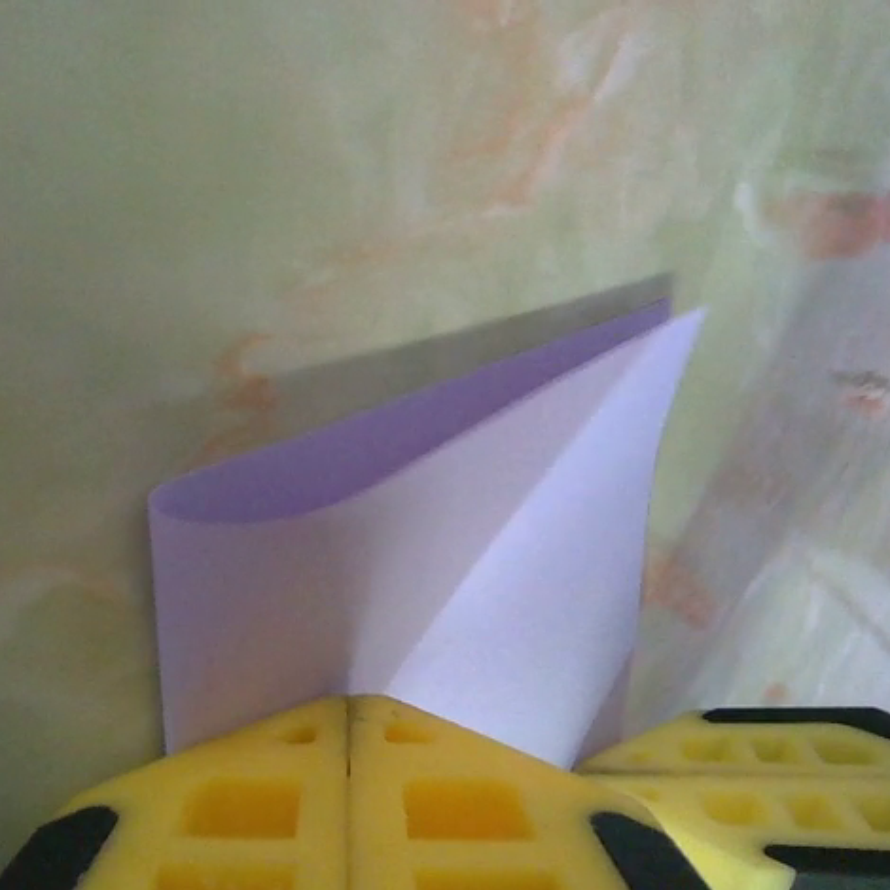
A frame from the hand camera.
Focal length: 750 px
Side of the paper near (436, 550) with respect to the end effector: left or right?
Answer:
right
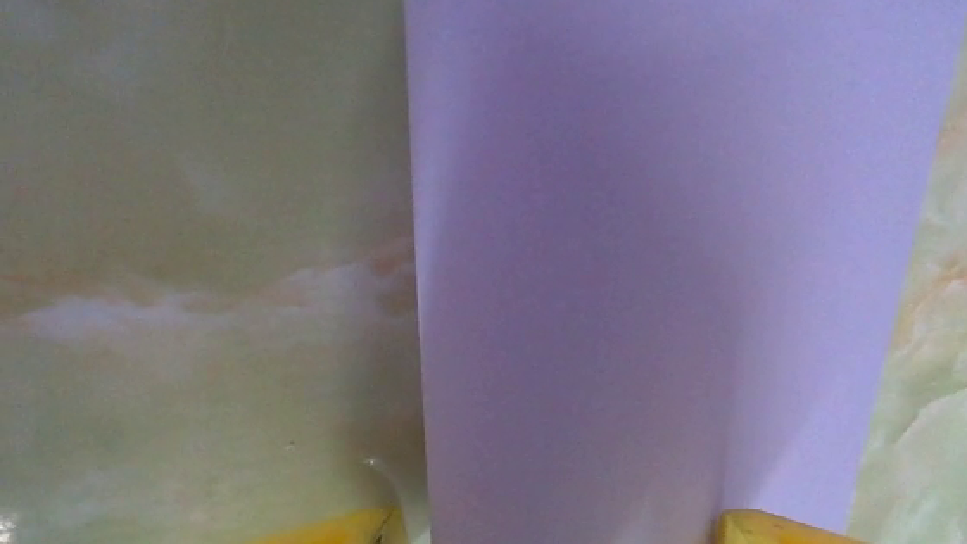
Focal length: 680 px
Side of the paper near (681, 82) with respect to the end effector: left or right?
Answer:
right
